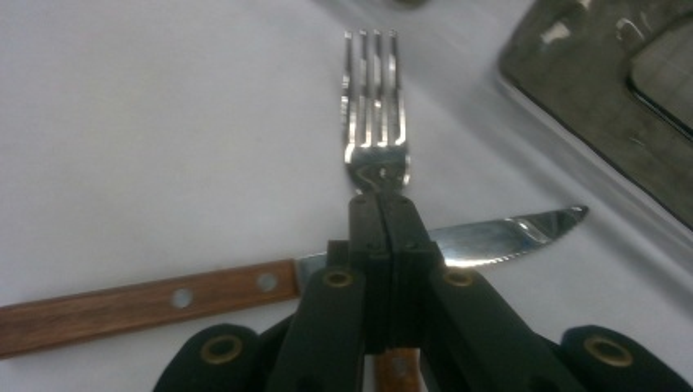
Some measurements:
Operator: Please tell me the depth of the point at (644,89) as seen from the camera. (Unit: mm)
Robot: about 103 millimetres
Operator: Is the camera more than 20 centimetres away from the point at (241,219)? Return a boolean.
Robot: false
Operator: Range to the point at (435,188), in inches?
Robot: about 5.2 inches
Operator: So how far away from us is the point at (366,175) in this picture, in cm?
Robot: about 13.3 centimetres
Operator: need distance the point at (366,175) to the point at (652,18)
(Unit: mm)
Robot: about 90 millimetres
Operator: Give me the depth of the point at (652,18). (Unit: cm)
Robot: about 9.0 centimetres
